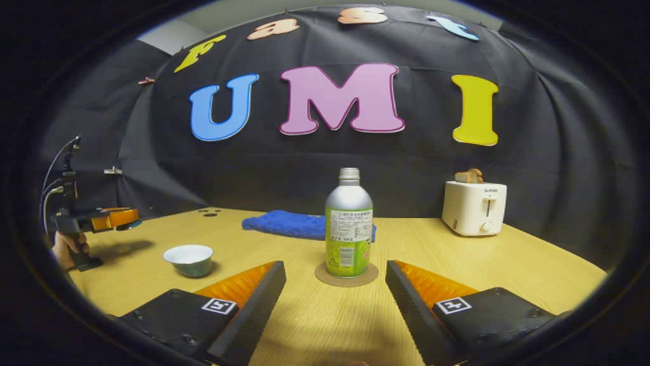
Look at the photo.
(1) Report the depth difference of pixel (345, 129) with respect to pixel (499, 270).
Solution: Roughly 0.367 metres farther from the camera.
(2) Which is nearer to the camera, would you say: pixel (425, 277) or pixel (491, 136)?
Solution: Closer: pixel (425, 277)
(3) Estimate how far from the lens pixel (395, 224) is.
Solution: 0.567 metres.
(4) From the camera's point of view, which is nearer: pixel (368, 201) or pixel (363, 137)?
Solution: The nearer one is pixel (368, 201).
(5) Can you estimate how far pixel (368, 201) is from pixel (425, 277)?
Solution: The distance is about 0.157 metres.
